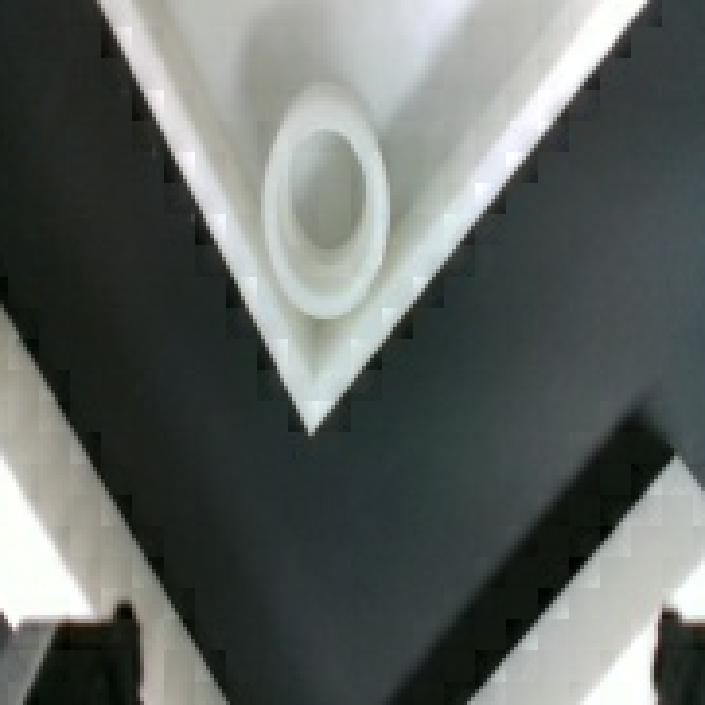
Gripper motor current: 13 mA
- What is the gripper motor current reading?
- 13 mA
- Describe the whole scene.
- A white piece with raised edges comes down to a pointed corner from the top of the view, with a white ring or short tube near that corner. Behind it is a plain dark grey surface, with more white pieces at the lower left and lower right. Dark parts, probably the gripper's, show at the bottom corners.
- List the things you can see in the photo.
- A white piece with raised edges and a ring-shaped part on it, a dark grey surface, other white pieces at the lower left and lower right, and dark gripper parts at the bottom corners.
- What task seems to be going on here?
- Possibly assembling white furniture parts, though it's not certain.
- Is it the point at (605, 418) or the point at (356, 251) that's closer to the camera? Reply in plain English.
- The point at (356, 251) is closer.
